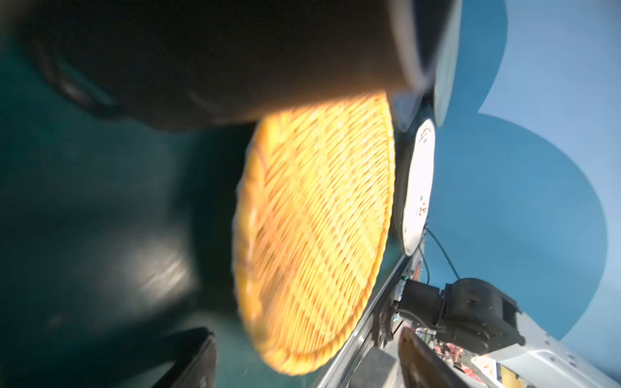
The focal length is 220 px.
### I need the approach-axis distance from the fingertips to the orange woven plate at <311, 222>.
Looks like 0.054 m.

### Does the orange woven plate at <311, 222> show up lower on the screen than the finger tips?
No.

